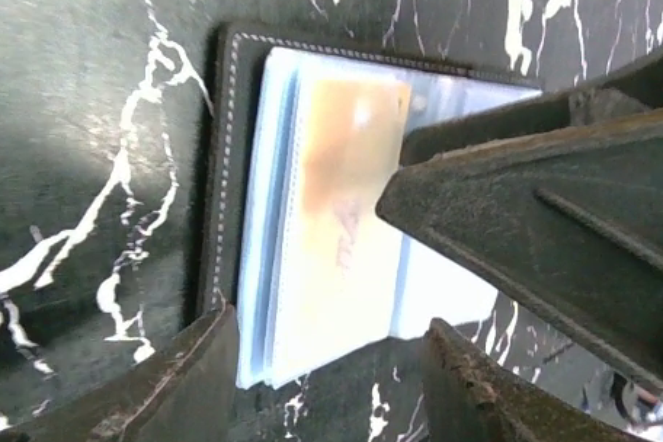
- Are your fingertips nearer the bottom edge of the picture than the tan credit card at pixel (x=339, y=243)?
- Yes.
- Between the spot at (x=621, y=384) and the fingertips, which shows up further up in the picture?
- The fingertips are further up in the picture.
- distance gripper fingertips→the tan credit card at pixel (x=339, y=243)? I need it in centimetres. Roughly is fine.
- 5 centimetres from the fingertips.
